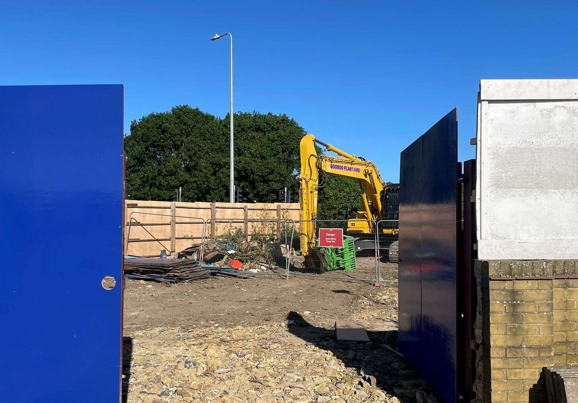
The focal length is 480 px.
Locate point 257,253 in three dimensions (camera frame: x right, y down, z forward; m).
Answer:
(-1.15, 1.90, 17.57)

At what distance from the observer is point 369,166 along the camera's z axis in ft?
62.4

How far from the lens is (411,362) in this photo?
5919mm

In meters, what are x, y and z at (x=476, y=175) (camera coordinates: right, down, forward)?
(1.42, -0.20, 3.66)

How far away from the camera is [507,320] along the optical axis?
347 cm

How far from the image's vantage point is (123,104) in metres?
3.02

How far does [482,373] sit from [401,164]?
12.3ft

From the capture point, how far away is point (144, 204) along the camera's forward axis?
18.9 meters

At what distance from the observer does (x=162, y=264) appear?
1354 centimetres

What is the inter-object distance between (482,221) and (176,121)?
40.0 metres

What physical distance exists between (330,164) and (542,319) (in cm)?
1431

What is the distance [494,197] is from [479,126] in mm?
542

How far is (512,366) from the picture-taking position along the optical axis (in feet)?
11.3

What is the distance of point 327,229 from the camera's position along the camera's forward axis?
1477 cm

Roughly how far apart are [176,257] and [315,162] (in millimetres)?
7162

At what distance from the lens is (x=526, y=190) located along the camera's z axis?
3.63 m

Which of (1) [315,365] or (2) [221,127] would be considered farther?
(2) [221,127]

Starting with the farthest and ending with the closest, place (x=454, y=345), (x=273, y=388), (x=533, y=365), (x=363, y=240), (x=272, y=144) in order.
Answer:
1. (x=272, y=144)
2. (x=363, y=240)
3. (x=273, y=388)
4. (x=454, y=345)
5. (x=533, y=365)

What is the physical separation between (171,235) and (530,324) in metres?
17.8

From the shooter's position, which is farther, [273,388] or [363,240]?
[363,240]

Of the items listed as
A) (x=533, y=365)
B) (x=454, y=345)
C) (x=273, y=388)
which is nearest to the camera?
(x=533, y=365)

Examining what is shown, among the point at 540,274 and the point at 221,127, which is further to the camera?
the point at 221,127

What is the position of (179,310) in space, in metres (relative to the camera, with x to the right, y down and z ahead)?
(-2.33, 2.31, 10.09)
